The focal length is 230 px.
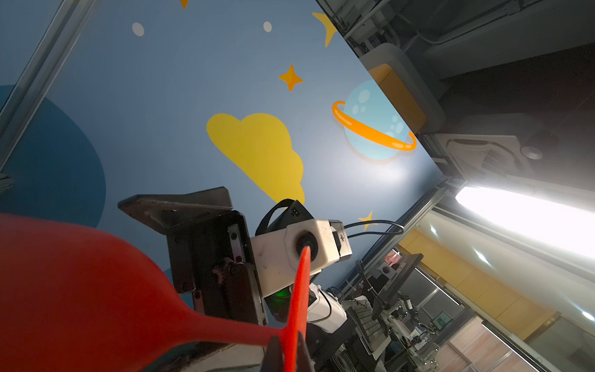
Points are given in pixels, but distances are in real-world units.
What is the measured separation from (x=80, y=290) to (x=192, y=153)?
1.999 feet

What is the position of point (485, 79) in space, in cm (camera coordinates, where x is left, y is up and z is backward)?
(-185.0, 97.2, -255.5)

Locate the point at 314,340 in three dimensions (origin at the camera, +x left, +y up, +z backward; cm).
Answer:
(-3.7, -31.7, -48.1)

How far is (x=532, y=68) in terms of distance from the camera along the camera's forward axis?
226.1 cm

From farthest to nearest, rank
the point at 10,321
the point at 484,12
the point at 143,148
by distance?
1. the point at 484,12
2. the point at 143,148
3. the point at 10,321

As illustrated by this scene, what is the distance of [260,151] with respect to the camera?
680 mm

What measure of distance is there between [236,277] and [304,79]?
58.9 centimetres

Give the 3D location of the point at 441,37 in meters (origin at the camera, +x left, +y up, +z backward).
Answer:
(-1.389, 1.330, -2.521)

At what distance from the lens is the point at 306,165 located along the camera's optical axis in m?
0.72

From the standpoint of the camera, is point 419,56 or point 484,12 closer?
point 484,12

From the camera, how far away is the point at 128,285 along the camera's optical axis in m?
0.09

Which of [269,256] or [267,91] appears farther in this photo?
[267,91]

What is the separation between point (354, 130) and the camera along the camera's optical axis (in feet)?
2.39

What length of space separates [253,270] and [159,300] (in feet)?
0.36

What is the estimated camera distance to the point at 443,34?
8.375ft

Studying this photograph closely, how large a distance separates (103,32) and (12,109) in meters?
0.26

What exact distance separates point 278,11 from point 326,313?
66.5cm

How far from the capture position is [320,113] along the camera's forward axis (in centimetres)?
69.5

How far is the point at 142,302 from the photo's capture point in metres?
0.09

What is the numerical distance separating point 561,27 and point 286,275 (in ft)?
7.69

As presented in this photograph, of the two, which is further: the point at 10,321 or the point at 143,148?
the point at 143,148

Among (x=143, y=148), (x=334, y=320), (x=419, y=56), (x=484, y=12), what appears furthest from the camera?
(x=419, y=56)

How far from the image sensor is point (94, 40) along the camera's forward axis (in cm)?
54.4
